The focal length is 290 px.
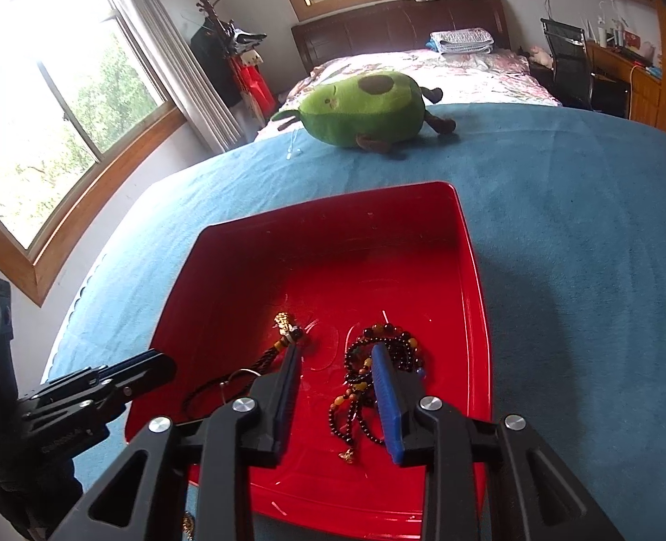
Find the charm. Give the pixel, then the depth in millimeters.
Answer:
[285, 323], 243 millimeters

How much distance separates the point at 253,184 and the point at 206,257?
20.7 centimetres

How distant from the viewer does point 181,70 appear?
4.223 ft

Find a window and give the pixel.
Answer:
(58,124)

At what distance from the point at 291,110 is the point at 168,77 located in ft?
5.363

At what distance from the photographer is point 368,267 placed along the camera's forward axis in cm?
25.8

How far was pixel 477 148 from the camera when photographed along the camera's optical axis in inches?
12.10

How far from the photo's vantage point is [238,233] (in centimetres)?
27.3

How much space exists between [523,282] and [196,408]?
1.005 feet

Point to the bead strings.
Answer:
(359, 370)

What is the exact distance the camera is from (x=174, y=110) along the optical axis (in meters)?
1.453

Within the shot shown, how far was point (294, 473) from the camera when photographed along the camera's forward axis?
6.54 inches

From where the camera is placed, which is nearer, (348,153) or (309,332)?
(309,332)

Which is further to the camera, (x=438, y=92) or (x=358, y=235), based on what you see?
(x=438, y=92)

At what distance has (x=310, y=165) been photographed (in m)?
0.406

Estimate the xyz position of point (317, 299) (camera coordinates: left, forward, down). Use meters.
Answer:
(0.014, 0.255, 0.026)

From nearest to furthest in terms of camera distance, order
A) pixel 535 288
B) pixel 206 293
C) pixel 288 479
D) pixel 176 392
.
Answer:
pixel 288 479 < pixel 535 288 < pixel 176 392 < pixel 206 293

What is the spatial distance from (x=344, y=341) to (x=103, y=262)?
67.3 centimetres

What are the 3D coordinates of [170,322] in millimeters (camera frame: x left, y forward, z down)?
(148, 226, 46)

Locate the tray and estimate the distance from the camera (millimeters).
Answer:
(466, 240), 163 millimeters

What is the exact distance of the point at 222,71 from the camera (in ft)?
5.362
